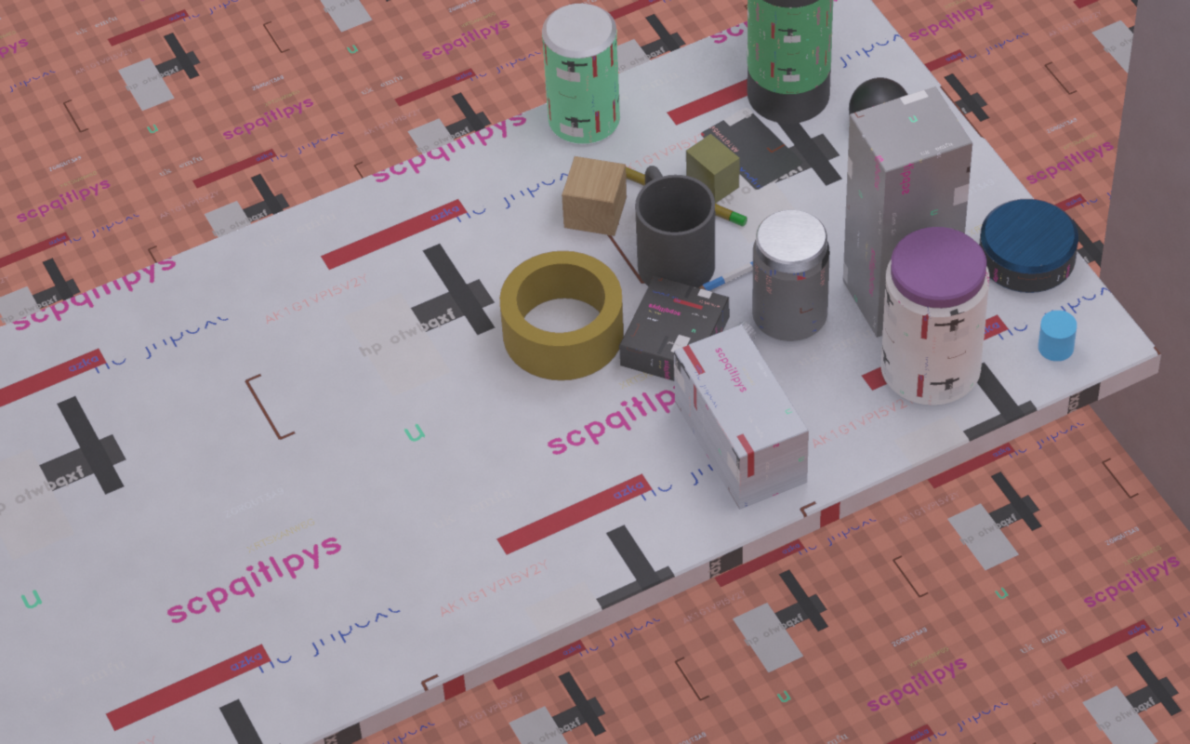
the can @ <581, 73> vs point <917, 48> nearer	the can @ <581, 73>
the card @ <755, 148> distance to camera	9.5ft
the box @ <670, 325> camera depth	9.0ft
true distance the box @ <670, 325> to the can @ <581, 73>	0.8ft
the block @ <594, 195> camera depth	9.2ft
Euclidean the block @ <594, 195>–the card @ <755, 148>	0.6ft
